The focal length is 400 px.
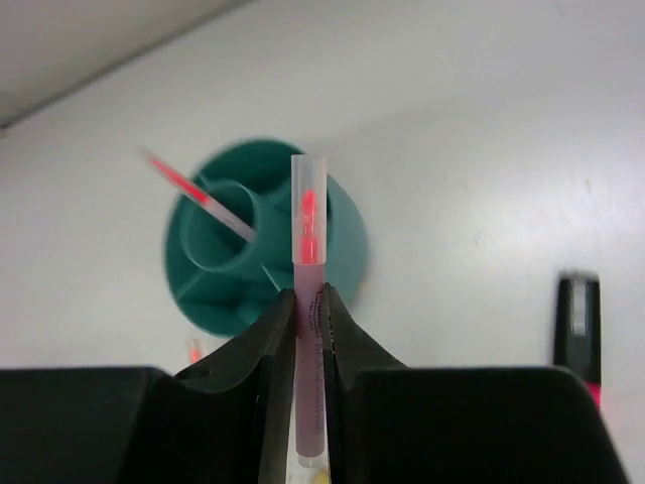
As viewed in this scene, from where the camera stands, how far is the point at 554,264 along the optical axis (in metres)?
0.281

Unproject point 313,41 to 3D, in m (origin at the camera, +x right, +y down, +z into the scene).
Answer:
(-0.011, -0.210, 0.410)

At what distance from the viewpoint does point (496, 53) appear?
33.0 centimetres

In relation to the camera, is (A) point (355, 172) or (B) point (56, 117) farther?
(B) point (56, 117)

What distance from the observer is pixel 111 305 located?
44.5 cm

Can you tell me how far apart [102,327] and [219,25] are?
14.80 inches

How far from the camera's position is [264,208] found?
26.0cm

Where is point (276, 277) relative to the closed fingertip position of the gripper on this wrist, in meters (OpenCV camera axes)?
(-0.027, 0.003, 0.121)

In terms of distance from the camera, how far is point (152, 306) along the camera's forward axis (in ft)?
1.378

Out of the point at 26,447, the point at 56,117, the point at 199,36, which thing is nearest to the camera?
the point at 26,447

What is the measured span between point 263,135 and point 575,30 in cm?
28.4

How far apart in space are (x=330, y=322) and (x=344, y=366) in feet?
0.097

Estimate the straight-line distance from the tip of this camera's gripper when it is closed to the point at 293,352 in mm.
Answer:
27

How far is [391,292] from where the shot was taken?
1.061 feet

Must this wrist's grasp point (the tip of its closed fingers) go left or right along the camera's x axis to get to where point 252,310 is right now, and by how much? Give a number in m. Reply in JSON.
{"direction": "left", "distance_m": 0.056}

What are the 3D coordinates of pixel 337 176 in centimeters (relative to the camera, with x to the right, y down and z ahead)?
(1.2, -6.2, 36.6)

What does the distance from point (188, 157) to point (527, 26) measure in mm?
351

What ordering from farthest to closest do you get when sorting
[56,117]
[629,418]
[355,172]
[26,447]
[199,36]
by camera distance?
[56,117] > [199,36] > [355,172] > [629,418] > [26,447]

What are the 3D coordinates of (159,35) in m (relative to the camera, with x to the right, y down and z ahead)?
(-0.220, -0.279, 0.526)

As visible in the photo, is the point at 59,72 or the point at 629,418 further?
the point at 59,72

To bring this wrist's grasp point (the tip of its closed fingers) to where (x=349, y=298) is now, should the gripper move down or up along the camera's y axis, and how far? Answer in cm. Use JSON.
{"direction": "down", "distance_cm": 2.3}

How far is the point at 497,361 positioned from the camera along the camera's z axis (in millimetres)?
283

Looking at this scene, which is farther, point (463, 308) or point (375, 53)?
point (375, 53)

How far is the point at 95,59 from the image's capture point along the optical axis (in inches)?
22.14

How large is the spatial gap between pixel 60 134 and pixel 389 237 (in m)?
0.501

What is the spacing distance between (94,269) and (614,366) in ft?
1.673

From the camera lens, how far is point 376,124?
361 millimetres
